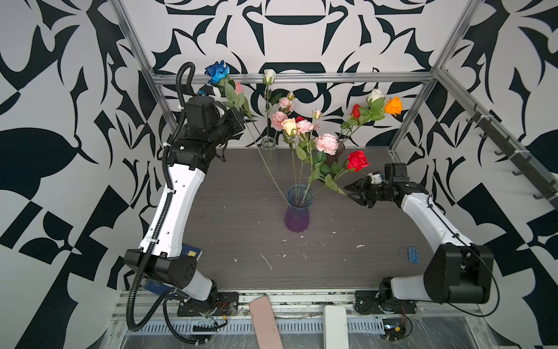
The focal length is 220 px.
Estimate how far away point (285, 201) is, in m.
0.762
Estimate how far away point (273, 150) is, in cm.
102.9
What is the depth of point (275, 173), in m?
1.128
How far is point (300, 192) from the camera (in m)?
0.817
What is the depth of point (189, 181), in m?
0.449
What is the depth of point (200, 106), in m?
0.468
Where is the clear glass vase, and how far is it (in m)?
(269, 154), 1.047 m
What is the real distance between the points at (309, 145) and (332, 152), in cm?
8.6
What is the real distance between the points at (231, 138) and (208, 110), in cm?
75.3
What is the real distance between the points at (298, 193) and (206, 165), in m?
0.410
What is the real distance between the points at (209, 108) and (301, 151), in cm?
37.0
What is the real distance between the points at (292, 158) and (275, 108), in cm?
31.3
